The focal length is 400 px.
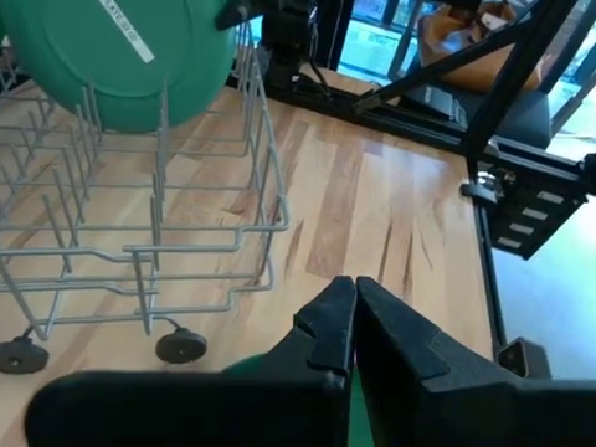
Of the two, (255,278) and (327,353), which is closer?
(327,353)

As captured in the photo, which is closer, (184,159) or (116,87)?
(116,87)

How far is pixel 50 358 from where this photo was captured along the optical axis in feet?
1.15

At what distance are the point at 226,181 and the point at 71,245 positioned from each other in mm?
208

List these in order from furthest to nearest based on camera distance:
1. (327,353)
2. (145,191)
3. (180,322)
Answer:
1. (145,191)
2. (180,322)
3. (327,353)

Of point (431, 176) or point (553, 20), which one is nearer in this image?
point (553, 20)

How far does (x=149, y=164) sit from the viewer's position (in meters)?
0.55

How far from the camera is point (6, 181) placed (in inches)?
18.46

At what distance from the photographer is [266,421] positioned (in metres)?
0.04

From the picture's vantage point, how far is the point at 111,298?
402 millimetres

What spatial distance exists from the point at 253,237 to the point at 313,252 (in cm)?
7.6

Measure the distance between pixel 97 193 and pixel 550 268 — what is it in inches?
61.64

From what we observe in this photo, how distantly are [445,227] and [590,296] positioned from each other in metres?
1.22

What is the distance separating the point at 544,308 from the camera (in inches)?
52.77

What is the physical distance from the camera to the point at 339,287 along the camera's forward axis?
9.8 centimetres

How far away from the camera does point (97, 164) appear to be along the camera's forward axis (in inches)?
20.93

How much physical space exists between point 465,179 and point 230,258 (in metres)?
0.43

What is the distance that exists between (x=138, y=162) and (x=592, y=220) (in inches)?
77.08

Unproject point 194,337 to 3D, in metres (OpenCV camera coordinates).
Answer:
(-0.094, 0.103, 0.366)

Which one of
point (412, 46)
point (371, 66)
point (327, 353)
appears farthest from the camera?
point (371, 66)

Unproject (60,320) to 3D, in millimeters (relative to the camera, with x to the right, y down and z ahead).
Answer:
(-216, 89, 366)

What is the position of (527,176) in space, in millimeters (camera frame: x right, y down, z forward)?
(408, -83, 704)

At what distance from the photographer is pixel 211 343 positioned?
39.0cm
